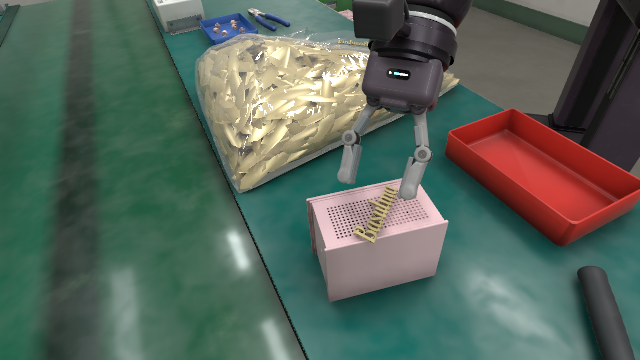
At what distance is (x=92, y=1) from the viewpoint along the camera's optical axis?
4.046 ft

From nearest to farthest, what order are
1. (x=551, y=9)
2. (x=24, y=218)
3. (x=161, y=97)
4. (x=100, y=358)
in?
(x=100, y=358) < (x=24, y=218) < (x=161, y=97) < (x=551, y=9)

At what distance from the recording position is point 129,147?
1.925ft

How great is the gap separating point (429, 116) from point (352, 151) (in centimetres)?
33.5

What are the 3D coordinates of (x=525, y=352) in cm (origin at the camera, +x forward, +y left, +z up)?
(31.8, -17.7, -14.9)

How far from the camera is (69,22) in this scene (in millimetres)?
1080

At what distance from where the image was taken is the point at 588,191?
17.71 inches

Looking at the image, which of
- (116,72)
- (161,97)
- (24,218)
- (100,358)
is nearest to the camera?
(100,358)

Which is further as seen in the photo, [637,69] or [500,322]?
[637,69]

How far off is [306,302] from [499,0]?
10.781ft

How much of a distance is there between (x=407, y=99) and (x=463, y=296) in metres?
0.205

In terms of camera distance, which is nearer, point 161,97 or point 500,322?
point 500,322

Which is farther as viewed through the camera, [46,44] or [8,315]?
[46,44]

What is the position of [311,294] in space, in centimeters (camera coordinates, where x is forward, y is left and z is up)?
(37.2, 0.9, -11.5)

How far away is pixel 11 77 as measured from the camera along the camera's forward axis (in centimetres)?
81.5

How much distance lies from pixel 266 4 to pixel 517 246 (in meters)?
0.980

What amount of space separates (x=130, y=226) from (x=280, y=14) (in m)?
0.766

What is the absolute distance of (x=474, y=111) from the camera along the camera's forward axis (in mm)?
600

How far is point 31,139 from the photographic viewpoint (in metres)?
0.622

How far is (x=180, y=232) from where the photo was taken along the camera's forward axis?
44.7 centimetres

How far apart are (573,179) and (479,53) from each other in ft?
7.532

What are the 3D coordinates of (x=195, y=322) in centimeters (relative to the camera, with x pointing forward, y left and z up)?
(35.9, 12.1, -13.9)

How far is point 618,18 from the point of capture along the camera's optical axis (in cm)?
107.7
